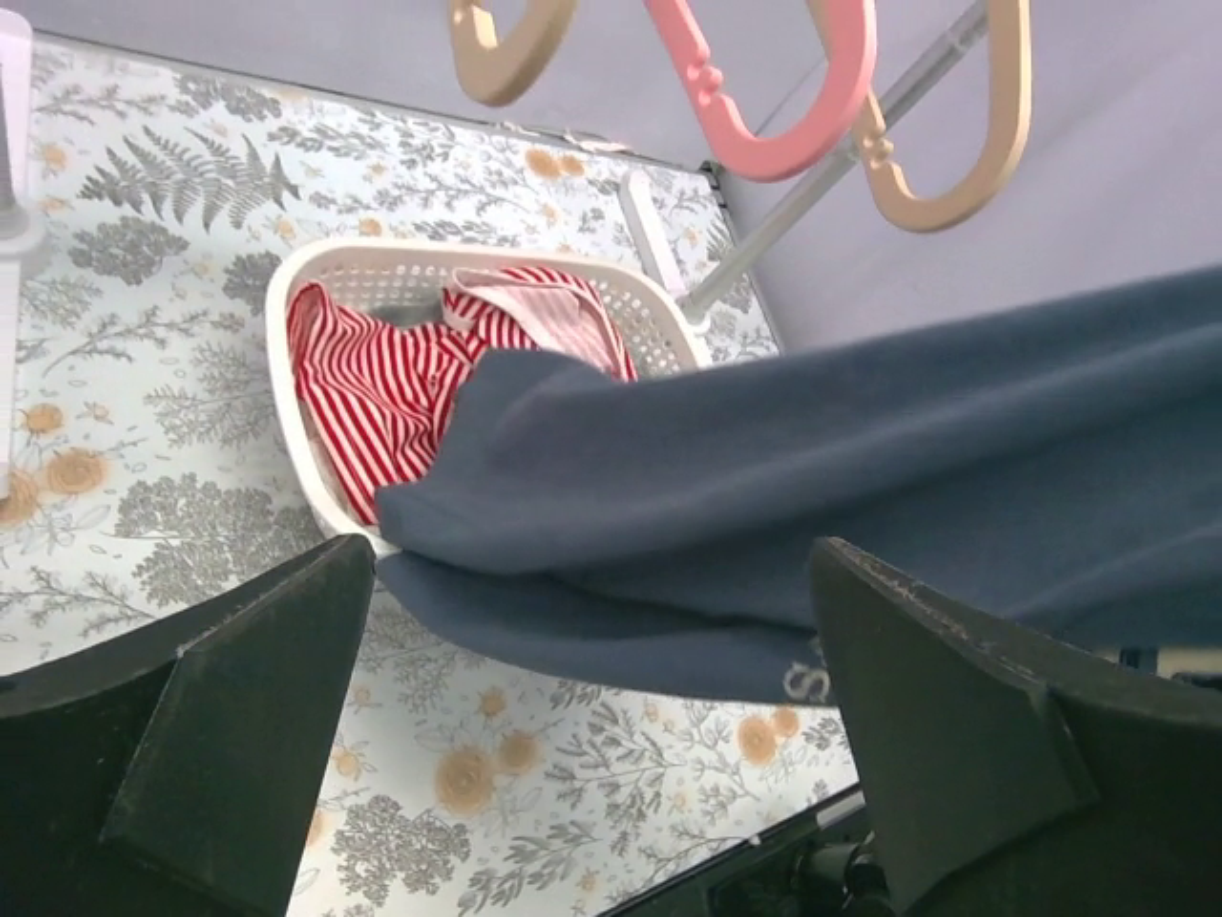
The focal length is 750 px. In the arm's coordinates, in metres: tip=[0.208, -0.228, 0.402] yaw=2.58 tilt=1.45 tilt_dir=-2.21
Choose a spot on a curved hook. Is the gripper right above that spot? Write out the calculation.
Curved hook: at (499, 67)
Where the gripper would land: (235, 786)
Gap right in the picture ≈ -0.030 m, ignoring height (the point only appears right of the landing spot because of the viewpoint)
Gap up in the picture ≈ 0.149 m
Picture right, in the arm's axes = (cos(yaw), sin(yaw)) = (cos(2.58), sin(2.58)) = (-0.846, 0.533)
Picture up, in the arm's axes = (-sin(yaw), cos(yaw)) = (-0.533, -0.846)
Move = gap right × picture right + gap up × picture up = -0.030 × (-0.846, 0.533) + 0.149 × (-0.533, -0.846) = (-0.054, -0.142) m
Target = tip + move = (0.208, -0.228) + (-0.054, -0.142) = (0.154, -0.370) m
Distance to move = √((-0.054)² + (-0.142)²) = 0.152 m
Lined up (within 0.02 m)? 0.152 ≥ 0.02, so no
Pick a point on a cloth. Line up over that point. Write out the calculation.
Cloth: at (379, 383)
Where the gripper would land: (235, 786)
Gap right in the picture ≈ 0.026 m
Gap up in the picture ≈ 0.269 m
Picture right, in the arm's axes = (cos(yaw), sin(yaw)) = (cos(2.58), sin(2.58)) = (-0.846, 0.533)
Picture up, in the arm's axes = (-sin(yaw), cos(yaw)) = (-0.533, -0.846)
Move = gap right × picture right + gap up × picture up = 0.026 × (-0.846, 0.533) + 0.269 × (-0.533, -0.846) = (-0.165, -0.214) m
Target = tip + move = (0.208, -0.228) + (-0.165, -0.214) = (0.043, -0.442) m
Distance to move = √((-0.165)² + (-0.214)²) = 0.270 m
Lined up to begin with (within 0.02 m)? 0.270 ≥ 0.02, so no
